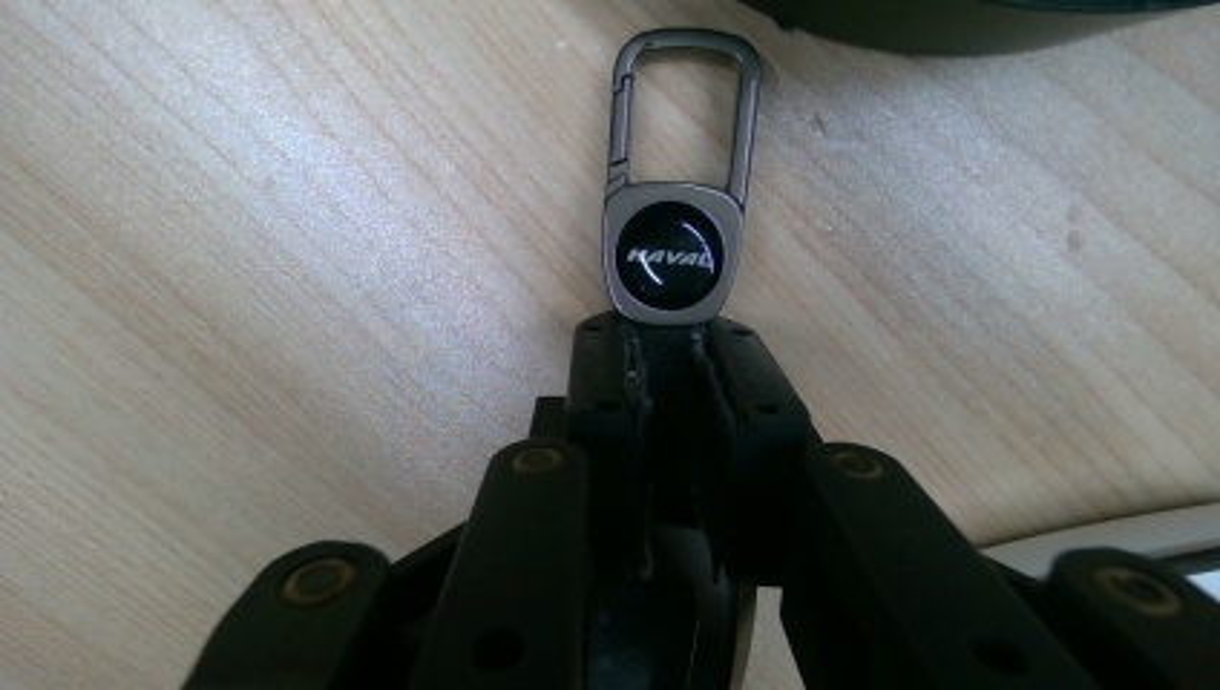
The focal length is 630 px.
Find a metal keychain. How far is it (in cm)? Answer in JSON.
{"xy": [671, 222], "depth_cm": 7.8}
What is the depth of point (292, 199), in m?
0.101
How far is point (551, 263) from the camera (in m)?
0.103
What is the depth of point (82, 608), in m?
0.122
